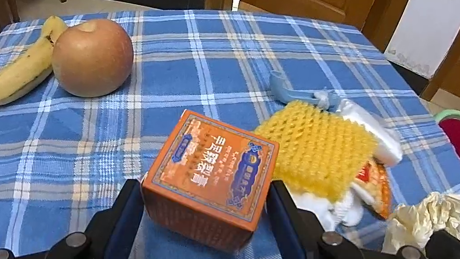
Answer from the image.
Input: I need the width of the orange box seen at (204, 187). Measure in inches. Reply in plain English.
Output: The estimated width of the orange box seen at (204, 187) is 1.8in.
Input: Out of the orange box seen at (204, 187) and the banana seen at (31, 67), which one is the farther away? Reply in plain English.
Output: For the orange box seen at (204, 187) versus the banana seen at (31, 67), the deeper object is the banana.
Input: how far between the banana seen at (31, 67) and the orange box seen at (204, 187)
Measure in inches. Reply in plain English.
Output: The distance of the banana seen at (31, 67) from the orange box seen at (204, 187) is about 8.1in.
